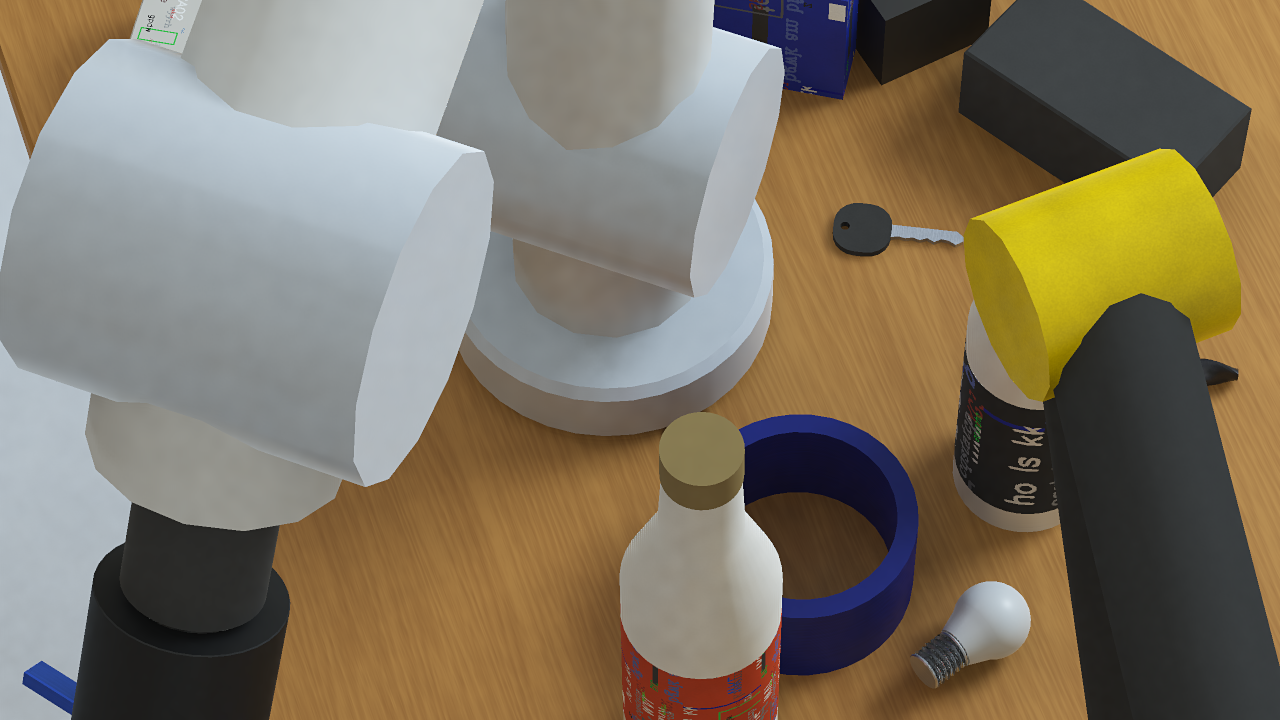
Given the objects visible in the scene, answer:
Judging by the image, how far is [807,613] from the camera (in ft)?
5.497

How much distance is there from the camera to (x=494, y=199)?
1676 millimetres

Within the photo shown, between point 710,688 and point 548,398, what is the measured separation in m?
0.203

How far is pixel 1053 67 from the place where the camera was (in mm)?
1813

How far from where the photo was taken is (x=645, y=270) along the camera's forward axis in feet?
5.505

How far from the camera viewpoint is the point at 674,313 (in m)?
1.764

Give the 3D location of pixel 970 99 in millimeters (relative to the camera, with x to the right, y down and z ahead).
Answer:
(141, -111, 1842)

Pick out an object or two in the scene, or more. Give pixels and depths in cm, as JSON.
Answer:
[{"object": "bottle", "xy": [701, 588], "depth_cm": 154.7}, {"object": "block", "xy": [1095, 95], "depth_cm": 180.6}]

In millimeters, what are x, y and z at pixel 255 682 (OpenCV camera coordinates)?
(-119, 100, 1335)

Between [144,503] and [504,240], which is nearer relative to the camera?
[144,503]

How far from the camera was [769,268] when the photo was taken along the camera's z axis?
177.8 centimetres

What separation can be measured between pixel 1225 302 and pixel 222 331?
0.317 metres

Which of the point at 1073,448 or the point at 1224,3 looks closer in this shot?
the point at 1073,448

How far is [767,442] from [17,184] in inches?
43.38

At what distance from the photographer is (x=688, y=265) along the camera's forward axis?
1661 mm

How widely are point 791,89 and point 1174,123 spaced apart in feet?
0.563

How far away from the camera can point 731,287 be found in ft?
5.808

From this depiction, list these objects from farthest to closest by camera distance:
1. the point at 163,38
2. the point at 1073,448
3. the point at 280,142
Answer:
1. the point at 163,38
2. the point at 1073,448
3. the point at 280,142
